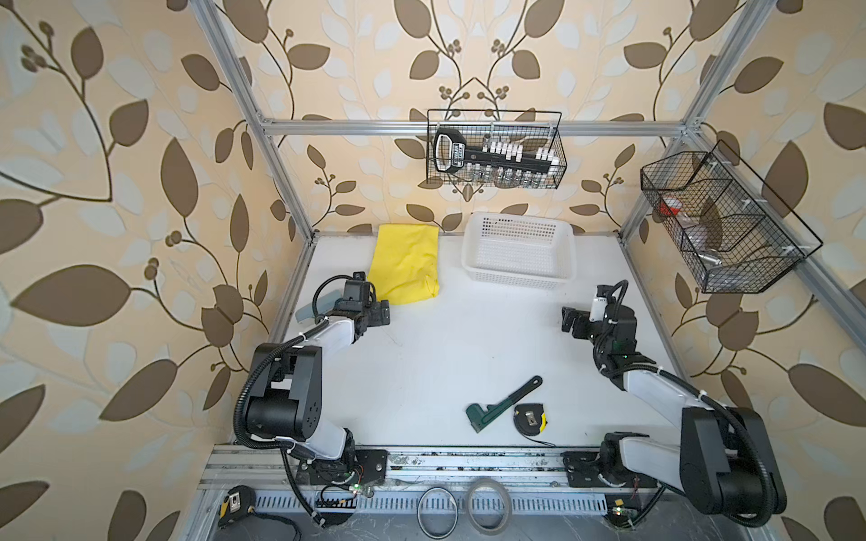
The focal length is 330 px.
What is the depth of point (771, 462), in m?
0.42
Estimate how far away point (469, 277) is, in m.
1.11
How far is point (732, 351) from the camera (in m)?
0.81
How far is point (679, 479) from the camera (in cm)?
46.5
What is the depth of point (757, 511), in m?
0.41
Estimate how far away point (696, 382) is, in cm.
92.7
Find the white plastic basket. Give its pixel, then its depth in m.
(509, 249), 1.187 m
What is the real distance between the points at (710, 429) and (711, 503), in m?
0.09
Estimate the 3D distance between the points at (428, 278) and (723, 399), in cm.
83.3
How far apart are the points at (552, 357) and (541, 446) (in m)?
0.24
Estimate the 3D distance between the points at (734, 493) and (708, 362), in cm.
58.4
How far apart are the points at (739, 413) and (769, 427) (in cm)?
43.9
